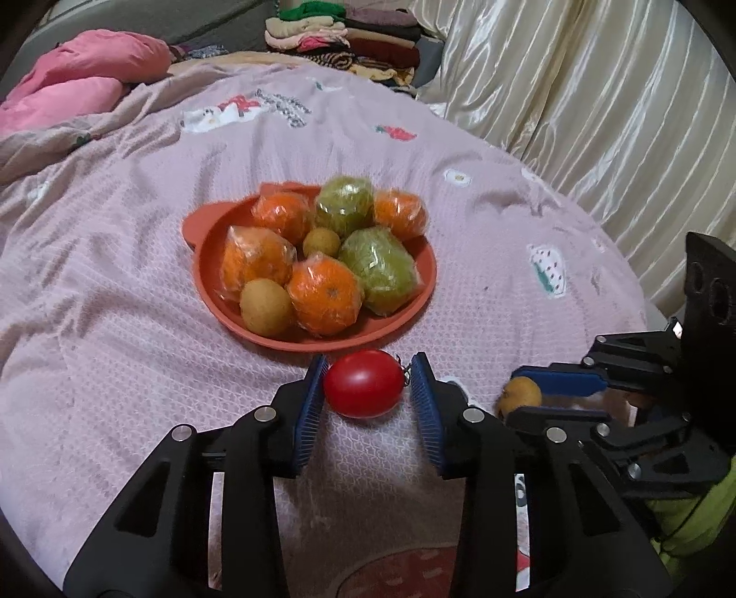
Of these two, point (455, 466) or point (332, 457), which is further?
point (332, 457)

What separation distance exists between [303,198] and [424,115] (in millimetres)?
448

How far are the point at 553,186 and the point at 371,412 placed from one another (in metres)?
1.596

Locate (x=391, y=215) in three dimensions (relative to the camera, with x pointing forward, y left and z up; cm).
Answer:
(17.9, -1.6, 5.1)

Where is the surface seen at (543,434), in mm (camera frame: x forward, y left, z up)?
(65, -52, -42)

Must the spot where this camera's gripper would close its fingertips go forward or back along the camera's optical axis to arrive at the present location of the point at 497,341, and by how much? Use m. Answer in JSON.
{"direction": "forward", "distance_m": 0.040}

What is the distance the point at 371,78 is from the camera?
1296 mm

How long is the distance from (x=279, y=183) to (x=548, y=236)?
29.6cm

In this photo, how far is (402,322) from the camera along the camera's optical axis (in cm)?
15.0

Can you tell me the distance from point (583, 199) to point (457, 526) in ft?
4.966

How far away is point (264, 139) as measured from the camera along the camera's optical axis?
259mm

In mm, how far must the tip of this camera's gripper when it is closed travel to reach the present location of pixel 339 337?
26

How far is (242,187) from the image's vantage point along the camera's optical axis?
0.198 metres

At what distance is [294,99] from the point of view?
1.304 feet

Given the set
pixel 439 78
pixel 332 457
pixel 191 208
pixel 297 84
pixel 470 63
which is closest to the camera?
pixel 332 457

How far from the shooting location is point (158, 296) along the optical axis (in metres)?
0.125

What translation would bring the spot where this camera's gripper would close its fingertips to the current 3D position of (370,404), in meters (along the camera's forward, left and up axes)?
(-0.015, -0.001, -0.013)

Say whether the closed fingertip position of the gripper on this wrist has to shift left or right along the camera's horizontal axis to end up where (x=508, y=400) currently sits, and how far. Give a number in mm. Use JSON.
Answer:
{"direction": "right", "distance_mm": 71}

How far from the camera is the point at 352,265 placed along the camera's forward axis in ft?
0.523

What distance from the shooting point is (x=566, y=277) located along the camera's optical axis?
0.232 m

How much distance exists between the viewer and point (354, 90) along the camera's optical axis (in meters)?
0.530

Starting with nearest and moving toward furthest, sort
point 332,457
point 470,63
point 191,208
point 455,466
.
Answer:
1. point 455,466
2. point 332,457
3. point 191,208
4. point 470,63

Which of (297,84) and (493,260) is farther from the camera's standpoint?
(297,84)

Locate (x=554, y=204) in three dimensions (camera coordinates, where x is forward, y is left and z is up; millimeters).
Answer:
(368, -302, 146)

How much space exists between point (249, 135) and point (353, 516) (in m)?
0.337

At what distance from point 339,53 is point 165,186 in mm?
1535

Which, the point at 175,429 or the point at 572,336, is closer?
the point at 175,429
